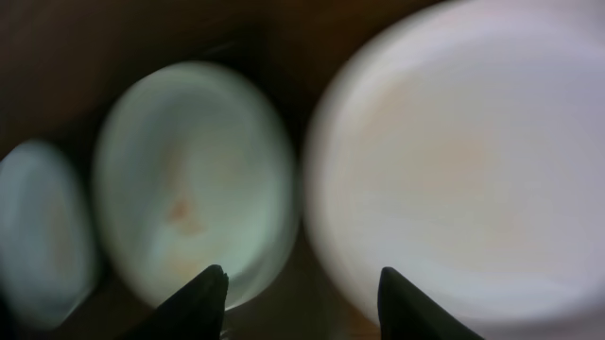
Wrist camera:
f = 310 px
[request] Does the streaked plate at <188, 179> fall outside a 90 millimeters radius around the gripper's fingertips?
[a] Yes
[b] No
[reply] a
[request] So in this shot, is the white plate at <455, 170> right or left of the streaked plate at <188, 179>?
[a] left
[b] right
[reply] b
